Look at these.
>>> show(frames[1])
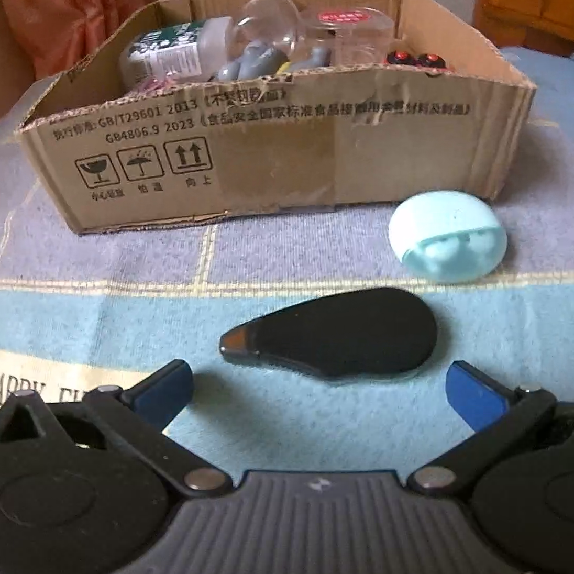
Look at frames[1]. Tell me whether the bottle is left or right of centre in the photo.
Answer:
left
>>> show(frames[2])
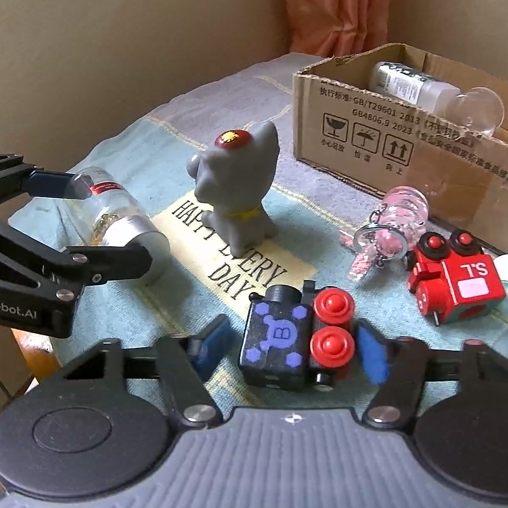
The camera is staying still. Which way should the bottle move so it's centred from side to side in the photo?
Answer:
left
